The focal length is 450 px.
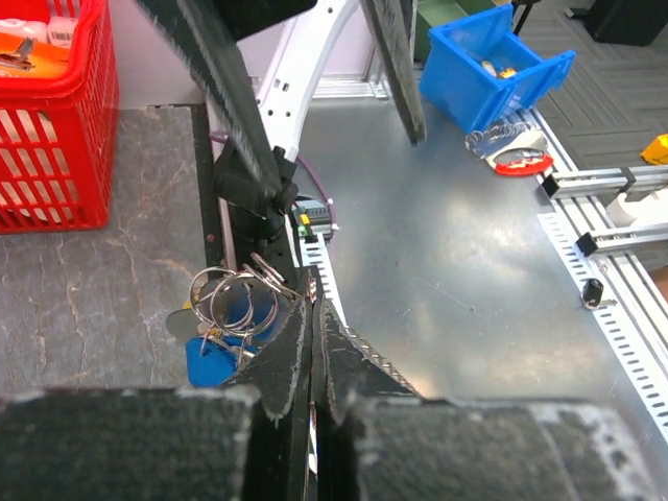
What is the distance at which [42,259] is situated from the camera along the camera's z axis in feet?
1.703

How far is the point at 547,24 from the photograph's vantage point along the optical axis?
9.079ft

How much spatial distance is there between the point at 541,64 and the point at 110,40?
0.636 meters

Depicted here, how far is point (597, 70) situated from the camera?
101.07 inches

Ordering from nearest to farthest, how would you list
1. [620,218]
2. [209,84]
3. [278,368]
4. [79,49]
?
1. [278,368]
2. [209,84]
3. [79,49]
4. [620,218]

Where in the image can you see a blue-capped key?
(210, 360)

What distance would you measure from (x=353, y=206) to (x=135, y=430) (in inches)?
24.28

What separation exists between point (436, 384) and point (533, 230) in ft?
0.987

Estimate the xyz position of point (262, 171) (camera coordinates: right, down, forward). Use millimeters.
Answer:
(-24, -26, 148)

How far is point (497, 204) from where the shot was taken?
0.693m

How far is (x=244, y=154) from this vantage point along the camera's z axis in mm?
145

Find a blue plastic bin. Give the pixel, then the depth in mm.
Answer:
(454, 94), 748 mm

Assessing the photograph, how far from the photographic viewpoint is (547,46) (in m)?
2.616

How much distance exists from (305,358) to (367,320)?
0.459 metres

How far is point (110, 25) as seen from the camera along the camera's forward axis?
1.881 feet

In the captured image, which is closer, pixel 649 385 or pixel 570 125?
pixel 649 385

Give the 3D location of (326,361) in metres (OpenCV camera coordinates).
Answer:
(-0.002, 0.023, 0.092)

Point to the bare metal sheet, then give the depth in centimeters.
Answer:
(434,261), 61.3 centimeters

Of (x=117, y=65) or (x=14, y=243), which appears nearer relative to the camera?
(x=14, y=243)

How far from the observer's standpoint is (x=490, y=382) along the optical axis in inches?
20.92
